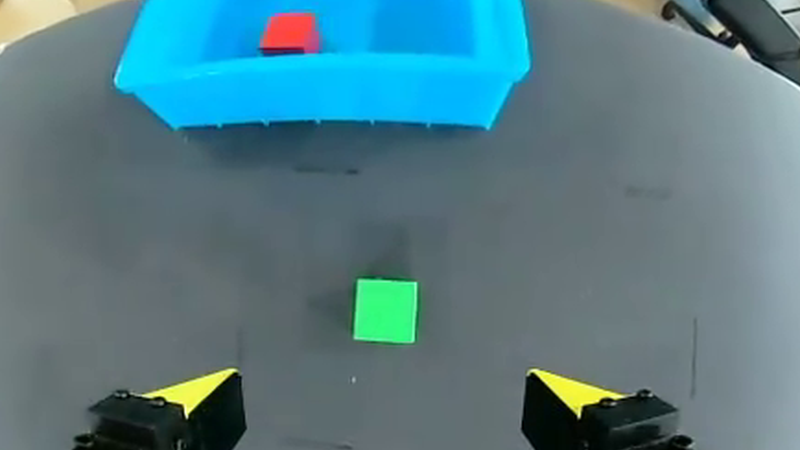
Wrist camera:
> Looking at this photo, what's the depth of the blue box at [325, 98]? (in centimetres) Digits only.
20.1
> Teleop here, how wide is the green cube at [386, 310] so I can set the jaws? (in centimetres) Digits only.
3.0
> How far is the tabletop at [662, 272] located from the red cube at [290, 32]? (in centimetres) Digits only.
28.2
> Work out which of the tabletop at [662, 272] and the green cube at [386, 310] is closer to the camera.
green cube
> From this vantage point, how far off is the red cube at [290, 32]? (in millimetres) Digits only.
209
